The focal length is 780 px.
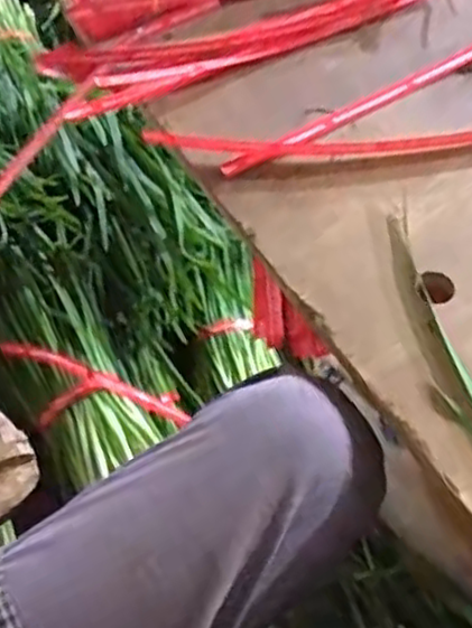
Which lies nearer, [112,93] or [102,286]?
[112,93]

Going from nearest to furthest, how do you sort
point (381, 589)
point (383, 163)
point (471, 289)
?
point (471, 289) < point (383, 163) < point (381, 589)

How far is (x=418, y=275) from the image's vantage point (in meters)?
0.446

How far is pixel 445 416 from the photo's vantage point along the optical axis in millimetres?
403

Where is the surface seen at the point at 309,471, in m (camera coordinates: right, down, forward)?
(0.037, 0.079, 0.389)

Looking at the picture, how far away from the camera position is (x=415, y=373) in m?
0.414

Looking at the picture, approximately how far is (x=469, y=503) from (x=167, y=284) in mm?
472

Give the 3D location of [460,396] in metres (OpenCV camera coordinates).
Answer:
(0.118, 0.044, 0.409)

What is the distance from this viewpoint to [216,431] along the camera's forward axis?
0.409m

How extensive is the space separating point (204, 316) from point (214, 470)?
1.422 ft

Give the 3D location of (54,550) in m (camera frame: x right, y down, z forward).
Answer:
(-0.091, 0.119, 0.390)

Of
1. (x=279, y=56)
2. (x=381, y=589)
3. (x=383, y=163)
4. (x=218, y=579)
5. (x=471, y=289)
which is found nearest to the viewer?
(x=218, y=579)

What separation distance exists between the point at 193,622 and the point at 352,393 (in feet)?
1.004

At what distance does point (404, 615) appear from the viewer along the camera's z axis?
714 mm

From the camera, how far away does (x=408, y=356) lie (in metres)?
0.419

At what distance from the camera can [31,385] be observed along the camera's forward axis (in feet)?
2.542

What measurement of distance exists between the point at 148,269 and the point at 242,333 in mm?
117

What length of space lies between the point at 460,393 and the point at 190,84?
27.9 centimetres

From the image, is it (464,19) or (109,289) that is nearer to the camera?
(464,19)

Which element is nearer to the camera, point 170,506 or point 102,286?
point 170,506

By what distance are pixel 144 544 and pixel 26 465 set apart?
328mm

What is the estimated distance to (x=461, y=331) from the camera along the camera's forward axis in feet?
1.397

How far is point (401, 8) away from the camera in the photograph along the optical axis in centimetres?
57.2
